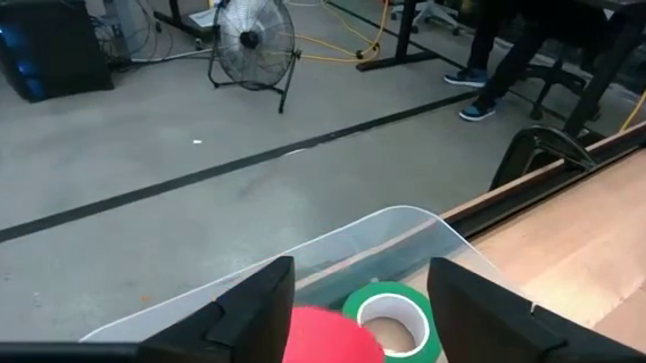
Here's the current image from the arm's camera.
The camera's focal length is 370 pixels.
Is my hand nearer to the green roll near (384, 299) or to the red tape roll near (334, 353)?
the red tape roll
